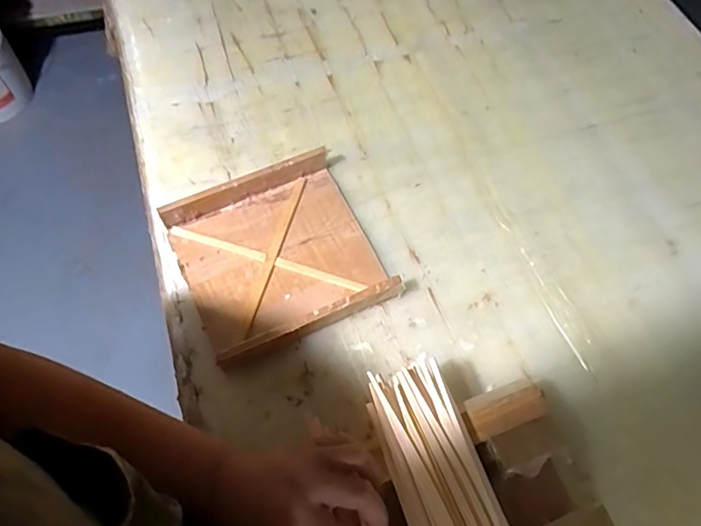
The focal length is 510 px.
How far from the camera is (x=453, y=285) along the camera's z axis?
1.884 feet

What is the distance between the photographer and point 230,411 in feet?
1.667

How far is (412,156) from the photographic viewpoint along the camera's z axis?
0.652m

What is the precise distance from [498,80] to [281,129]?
1.037 ft

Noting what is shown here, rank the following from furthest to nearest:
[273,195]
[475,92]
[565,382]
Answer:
[475,92], [273,195], [565,382]

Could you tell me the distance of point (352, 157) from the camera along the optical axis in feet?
2.135

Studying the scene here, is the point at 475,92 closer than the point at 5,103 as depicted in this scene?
Yes

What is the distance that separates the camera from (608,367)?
21.25 inches

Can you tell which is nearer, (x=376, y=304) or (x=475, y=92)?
(x=376, y=304)

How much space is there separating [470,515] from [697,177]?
549mm

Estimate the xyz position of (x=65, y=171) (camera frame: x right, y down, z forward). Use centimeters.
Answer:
(-91.4, -29.4, 164.8)

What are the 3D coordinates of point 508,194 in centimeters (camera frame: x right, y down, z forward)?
(19.4, -8.4, 63.0)

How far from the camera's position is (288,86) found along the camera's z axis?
69.9 cm

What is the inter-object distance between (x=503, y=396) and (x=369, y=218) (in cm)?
25.8

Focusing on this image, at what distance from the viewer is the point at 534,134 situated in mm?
679

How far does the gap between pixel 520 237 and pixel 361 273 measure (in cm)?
19.6

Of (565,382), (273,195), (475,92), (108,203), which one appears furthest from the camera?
(108,203)

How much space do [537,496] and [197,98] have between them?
614 mm

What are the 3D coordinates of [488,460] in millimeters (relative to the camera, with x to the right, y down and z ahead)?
(119, 170, 442)

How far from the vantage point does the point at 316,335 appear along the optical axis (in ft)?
1.775

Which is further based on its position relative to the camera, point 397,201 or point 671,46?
point 671,46

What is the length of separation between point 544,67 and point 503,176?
0.726 feet

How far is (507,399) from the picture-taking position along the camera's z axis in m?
0.460
